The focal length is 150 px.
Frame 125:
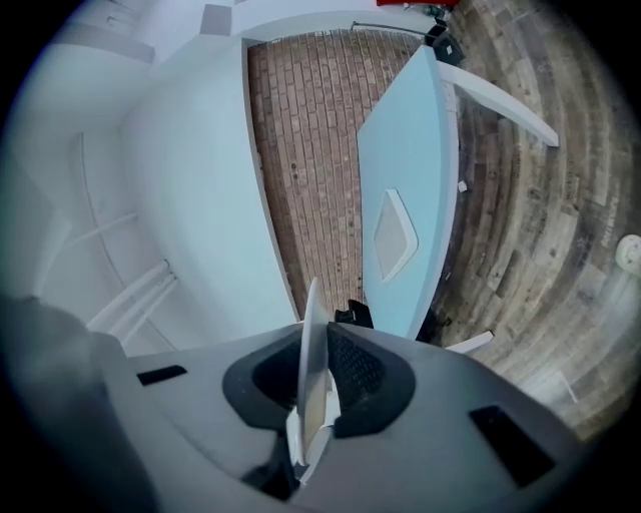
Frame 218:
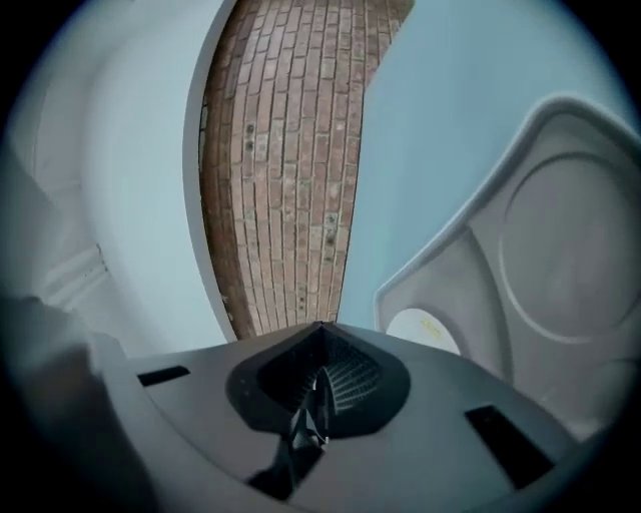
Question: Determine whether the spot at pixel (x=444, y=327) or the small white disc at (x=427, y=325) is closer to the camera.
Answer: the spot at pixel (x=444, y=327)

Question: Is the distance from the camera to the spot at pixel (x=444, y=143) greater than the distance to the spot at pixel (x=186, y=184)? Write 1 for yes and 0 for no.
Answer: 0

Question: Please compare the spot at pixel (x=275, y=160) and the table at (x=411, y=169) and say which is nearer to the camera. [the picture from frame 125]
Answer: the table at (x=411, y=169)

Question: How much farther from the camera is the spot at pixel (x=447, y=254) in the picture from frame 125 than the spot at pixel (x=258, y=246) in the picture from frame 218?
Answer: 17.8 inches

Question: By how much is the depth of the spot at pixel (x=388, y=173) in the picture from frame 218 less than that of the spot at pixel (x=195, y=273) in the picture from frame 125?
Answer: 40.6 inches

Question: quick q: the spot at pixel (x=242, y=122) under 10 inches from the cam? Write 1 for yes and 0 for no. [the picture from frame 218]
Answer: 0

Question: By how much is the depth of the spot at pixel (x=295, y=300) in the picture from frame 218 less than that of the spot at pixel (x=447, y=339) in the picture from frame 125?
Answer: 11.0 inches

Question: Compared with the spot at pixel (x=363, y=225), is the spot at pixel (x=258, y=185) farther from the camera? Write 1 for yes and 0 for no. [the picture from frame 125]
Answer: 0

